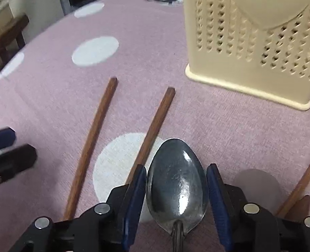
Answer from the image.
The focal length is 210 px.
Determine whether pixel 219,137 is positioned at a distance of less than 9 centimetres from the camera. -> no
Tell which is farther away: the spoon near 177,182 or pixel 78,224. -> the spoon near 177,182
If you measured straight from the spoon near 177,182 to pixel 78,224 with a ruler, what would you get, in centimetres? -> 6.7 centimetres
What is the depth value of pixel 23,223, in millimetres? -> 133 millimetres
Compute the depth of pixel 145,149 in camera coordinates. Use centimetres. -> 15.7 centimetres
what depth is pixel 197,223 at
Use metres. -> 0.116 metres
